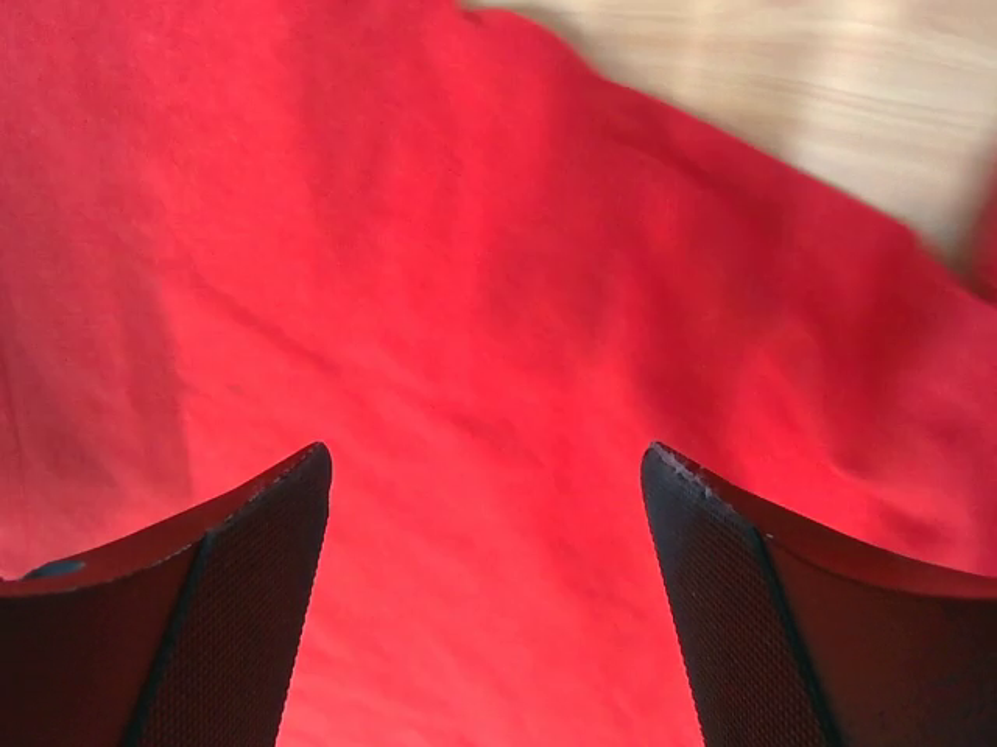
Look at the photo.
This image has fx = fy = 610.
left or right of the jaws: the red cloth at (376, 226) left
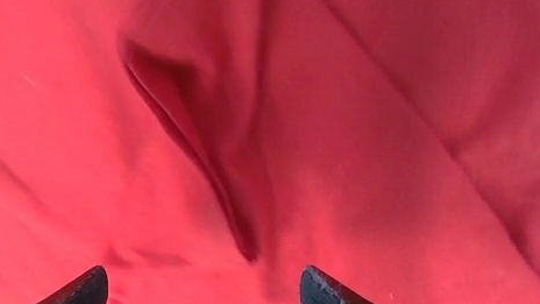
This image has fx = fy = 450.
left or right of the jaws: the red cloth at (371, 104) right
